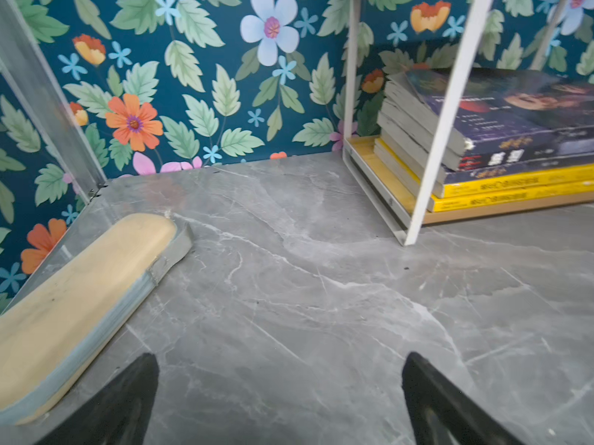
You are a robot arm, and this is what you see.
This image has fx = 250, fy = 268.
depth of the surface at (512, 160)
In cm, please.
about 24.0 cm
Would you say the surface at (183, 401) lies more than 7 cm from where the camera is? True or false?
true
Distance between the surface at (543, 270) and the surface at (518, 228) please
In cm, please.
about 5.7 cm
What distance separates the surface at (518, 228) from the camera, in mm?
about 292 mm
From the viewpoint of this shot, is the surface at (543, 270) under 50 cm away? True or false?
true
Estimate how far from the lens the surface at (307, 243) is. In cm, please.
about 28.4 cm
